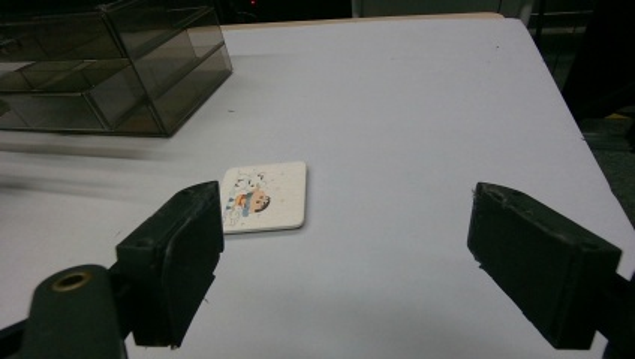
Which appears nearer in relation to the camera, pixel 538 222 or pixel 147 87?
pixel 538 222

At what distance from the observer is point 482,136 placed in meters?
0.232

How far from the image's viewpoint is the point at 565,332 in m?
0.068

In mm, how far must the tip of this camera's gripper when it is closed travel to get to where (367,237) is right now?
74

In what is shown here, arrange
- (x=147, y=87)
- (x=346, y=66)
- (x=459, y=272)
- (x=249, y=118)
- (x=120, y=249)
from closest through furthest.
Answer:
(x=120, y=249) → (x=459, y=272) → (x=147, y=87) → (x=249, y=118) → (x=346, y=66)

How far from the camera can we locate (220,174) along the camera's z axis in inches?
9.34

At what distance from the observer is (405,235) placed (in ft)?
0.579

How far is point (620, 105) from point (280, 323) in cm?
131.7

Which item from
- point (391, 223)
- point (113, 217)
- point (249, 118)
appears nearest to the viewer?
point (391, 223)

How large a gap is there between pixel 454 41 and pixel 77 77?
1.212 ft

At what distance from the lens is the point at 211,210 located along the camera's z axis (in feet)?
0.274

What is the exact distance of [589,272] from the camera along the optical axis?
6.3 cm

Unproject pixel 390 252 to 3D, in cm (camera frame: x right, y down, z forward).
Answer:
(3.8, 3.8, 17.0)

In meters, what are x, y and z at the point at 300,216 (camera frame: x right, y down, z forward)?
(-0.010, 0.022, 0.189)

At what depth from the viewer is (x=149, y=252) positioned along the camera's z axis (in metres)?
0.060

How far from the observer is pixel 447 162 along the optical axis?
0.216 meters

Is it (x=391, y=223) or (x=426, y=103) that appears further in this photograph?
(x=426, y=103)

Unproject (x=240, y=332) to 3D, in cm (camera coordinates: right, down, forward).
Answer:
(-3.5, 7.0, 14.8)

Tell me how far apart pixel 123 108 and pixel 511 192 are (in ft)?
0.951

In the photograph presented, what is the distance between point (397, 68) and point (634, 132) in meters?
1.184

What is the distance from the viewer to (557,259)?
68 millimetres

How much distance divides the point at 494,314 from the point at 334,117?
0.186 m

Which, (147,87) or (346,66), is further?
(346,66)

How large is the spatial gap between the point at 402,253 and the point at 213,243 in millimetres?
112

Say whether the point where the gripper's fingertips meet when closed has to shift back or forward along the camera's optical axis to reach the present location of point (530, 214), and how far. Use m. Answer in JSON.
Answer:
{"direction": "back", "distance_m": 0.036}

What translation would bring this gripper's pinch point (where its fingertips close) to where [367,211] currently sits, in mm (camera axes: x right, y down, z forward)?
(21, 13, 80)

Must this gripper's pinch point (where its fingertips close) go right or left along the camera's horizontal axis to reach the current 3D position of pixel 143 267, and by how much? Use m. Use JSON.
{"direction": "left", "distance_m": 0.042}
